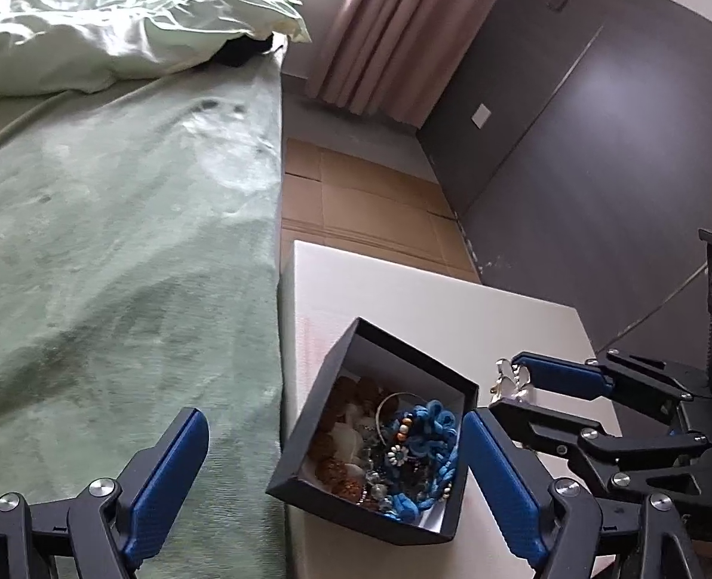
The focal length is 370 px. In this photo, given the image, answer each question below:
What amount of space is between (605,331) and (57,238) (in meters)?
1.007

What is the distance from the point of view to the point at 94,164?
0.294 metres

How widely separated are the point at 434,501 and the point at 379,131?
170.0 cm

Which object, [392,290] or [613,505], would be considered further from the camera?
[392,290]

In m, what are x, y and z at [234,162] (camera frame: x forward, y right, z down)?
(0.388, -0.137, -0.147)

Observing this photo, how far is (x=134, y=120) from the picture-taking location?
359 mm

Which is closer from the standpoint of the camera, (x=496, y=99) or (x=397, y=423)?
(x=397, y=423)

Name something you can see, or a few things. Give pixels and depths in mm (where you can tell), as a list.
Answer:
- dark wall (598,135): 803 mm
- blue woven bracelet (427,449)
- black box (312,422): 188 mm
- white table (389,302): 342 mm
- green blanket (61,254): 223 mm
- brooch (508,377): 177 mm

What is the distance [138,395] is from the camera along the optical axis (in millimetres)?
199

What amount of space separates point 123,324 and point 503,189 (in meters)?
1.214

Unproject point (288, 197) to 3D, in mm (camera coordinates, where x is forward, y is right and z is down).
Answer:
(1079, -202, -280)

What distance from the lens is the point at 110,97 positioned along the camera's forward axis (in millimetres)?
373

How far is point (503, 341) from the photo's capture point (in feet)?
1.247

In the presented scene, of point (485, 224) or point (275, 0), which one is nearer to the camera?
point (275, 0)

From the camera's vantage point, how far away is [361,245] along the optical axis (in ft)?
3.526

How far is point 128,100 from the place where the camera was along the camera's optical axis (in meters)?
0.378

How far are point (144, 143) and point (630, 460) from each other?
0.480 metres

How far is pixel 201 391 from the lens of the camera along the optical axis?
220 millimetres
